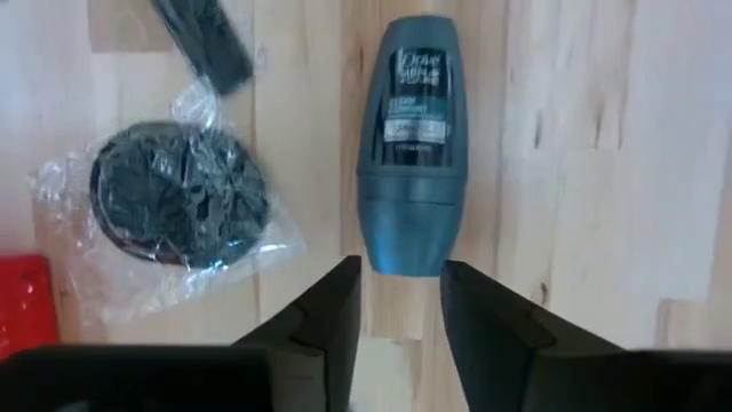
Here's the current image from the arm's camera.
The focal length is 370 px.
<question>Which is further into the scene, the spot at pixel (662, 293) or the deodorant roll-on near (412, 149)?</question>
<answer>spot at pixel (662, 293)</answer>
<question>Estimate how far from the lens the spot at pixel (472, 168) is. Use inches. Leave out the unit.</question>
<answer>7.0</answer>
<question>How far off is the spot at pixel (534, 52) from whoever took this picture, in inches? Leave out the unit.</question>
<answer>6.6</answer>
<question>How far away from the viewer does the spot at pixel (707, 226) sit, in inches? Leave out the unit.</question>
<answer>6.6</answer>
